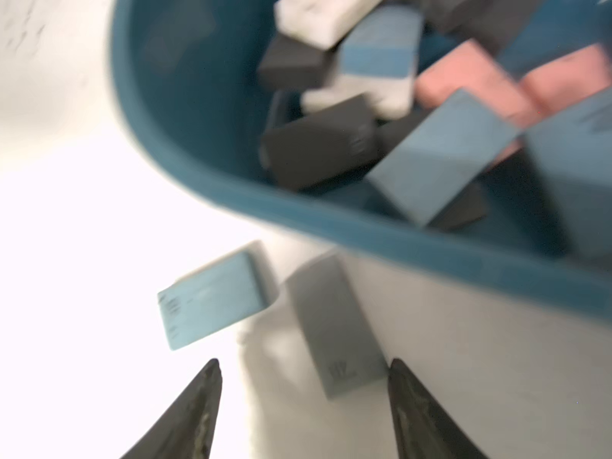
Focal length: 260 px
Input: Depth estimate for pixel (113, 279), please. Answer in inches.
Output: About 4.9 inches from the camera.
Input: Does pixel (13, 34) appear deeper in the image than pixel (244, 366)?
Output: yes
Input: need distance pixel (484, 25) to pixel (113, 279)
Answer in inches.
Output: They're about 7.5 inches apart.
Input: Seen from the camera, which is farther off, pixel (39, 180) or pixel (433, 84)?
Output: Pixel (39, 180).
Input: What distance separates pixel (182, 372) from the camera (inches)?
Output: Depth: 4.4 inches.
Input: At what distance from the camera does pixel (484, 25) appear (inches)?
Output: Maybe 3.9 inches.
